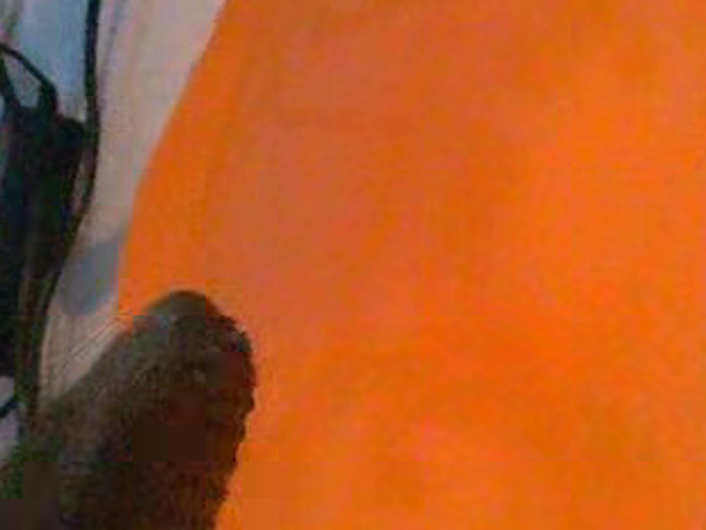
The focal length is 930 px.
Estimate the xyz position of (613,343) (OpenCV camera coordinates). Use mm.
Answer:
(35, 11, 123)

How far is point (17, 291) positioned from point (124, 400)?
0.402 metres

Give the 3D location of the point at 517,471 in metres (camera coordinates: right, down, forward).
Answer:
(0.025, 0.031, 0.136)

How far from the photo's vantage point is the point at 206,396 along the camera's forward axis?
91mm

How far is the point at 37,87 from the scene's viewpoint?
0.472 metres

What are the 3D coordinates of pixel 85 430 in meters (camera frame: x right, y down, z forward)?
(-0.021, 0.013, 0.075)

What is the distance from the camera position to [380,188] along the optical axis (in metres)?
0.195

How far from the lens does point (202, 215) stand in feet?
0.916

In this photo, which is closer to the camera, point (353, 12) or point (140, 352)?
point (140, 352)

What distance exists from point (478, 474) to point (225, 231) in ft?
0.451

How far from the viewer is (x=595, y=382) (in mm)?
125

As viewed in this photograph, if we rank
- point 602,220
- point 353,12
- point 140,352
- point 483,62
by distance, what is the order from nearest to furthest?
point 140,352, point 602,220, point 483,62, point 353,12

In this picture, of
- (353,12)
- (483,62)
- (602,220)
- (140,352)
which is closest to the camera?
(140,352)

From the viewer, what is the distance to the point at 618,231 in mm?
127

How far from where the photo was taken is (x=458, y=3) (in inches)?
7.06

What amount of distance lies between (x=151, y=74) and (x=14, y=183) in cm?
10.8

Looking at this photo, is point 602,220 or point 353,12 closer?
point 602,220

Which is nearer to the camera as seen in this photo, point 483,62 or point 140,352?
point 140,352

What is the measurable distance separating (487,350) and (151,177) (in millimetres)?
180

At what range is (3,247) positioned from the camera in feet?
1.494

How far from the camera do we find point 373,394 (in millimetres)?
179

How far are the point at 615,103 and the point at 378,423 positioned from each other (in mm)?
76

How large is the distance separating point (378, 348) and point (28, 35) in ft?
1.198
